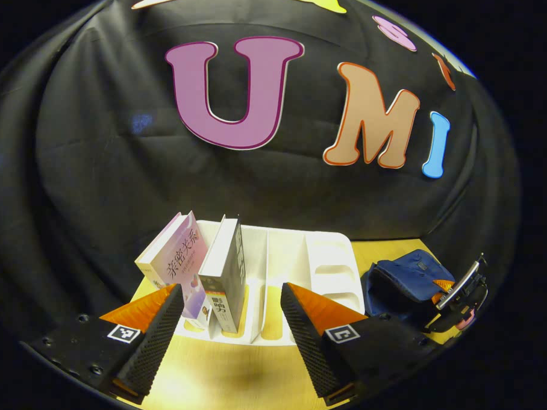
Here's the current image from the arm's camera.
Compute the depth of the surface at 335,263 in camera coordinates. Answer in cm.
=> 34.0 centimetres
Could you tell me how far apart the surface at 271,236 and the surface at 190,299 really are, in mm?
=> 214 millimetres
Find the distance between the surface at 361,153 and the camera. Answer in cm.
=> 45.6 centimetres
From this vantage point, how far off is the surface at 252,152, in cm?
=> 41.8 centimetres
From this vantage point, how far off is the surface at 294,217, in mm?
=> 566 millimetres
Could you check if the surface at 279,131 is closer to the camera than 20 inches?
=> yes
